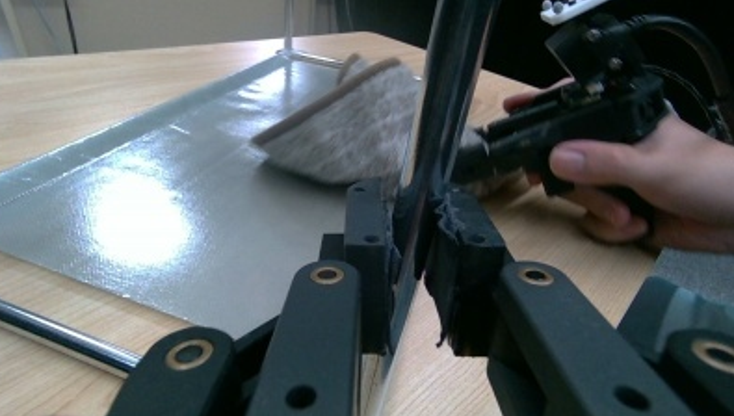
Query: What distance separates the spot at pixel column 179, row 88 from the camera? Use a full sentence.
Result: From the lens, the spot at pixel column 179, row 88 is about 435 millimeters away.
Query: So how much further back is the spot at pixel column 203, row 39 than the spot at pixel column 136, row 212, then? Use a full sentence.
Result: Compared with the spot at pixel column 136, row 212, the spot at pixel column 203, row 39 is farther from the lens by 1405 millimeters.
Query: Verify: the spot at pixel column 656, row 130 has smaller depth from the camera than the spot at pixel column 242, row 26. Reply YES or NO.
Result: YES
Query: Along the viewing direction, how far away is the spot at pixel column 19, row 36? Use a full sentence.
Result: From the viewpoint of this photo, the spot at pixel column 19, row 36 is 1266 millimeters away.
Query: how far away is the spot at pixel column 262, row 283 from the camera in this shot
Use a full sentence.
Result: The range from the camera to the spot at pixel column 262, row 283 is 220 millimeters.
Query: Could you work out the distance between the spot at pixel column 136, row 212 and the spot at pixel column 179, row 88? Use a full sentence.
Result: The 3D distance between the spot at pixel column 136, row 212 and the spot at pixel column 179, row 88 comes to 232 millimeters.
